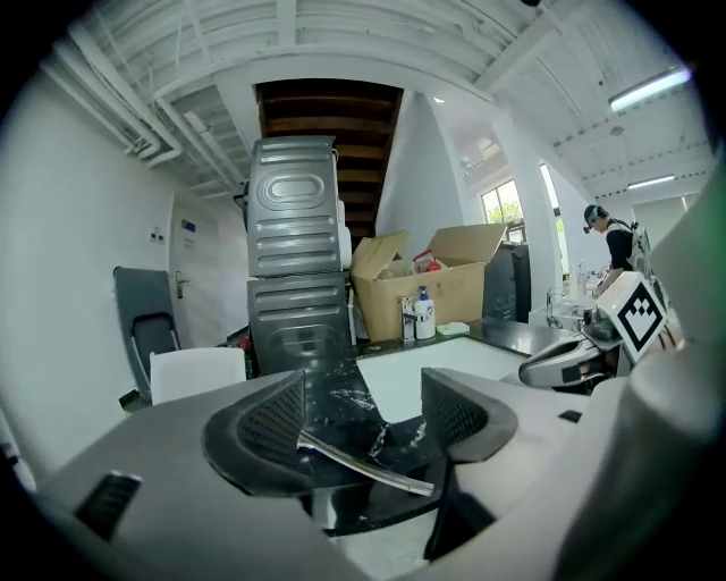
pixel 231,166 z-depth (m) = 1.57
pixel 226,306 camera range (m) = 2.33
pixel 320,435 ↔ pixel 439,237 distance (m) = 1.32
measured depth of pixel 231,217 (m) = 2.53
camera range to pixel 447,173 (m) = 1.05
